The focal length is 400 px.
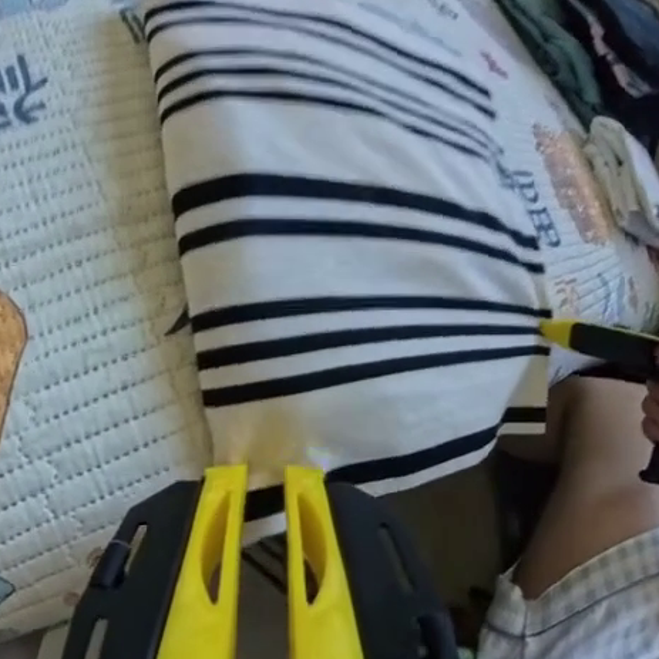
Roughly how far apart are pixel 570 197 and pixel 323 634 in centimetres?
59.3

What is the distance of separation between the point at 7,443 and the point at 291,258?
160mm

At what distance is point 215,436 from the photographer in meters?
0.177

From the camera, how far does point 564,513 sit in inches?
14.08

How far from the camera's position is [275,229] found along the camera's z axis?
19.6cm

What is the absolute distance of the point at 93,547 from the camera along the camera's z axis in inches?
5.94

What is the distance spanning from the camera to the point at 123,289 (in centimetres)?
18.9

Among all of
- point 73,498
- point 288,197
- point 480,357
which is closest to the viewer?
point 73,498

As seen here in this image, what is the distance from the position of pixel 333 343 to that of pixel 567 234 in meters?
0.400

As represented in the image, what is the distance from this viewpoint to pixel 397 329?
22.7cm

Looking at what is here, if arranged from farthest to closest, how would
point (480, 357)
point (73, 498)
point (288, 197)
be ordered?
1. point (480, 357)
2. point (288, 197)
3. point (73, 498)

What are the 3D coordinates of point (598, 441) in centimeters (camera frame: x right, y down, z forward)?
(30.7, 10.1, 39.2)

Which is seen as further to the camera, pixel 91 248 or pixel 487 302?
pixel 487 302

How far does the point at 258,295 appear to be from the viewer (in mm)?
188

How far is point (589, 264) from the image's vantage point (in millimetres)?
470

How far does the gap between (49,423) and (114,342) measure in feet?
0.165

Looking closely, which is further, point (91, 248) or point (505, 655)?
point (505, 655)

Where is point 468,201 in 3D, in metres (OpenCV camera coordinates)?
(0.100, -0.095, 0.284)

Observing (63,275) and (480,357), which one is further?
(480,357)

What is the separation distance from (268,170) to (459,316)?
0.481ft

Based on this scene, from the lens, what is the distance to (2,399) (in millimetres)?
142

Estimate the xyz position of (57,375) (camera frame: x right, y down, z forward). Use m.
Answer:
(-0.125, 0.014, 0.159)
